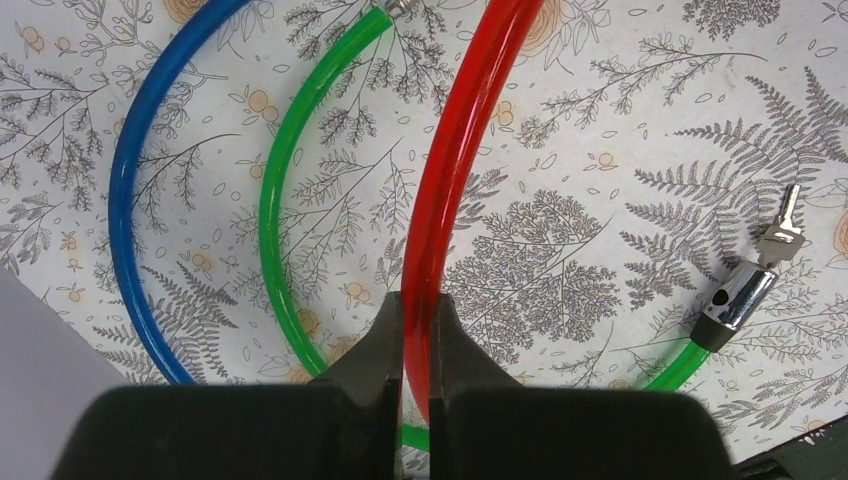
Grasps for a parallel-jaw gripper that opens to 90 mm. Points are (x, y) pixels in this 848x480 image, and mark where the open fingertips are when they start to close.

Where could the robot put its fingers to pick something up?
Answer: [[723, 243], [753, 318]]

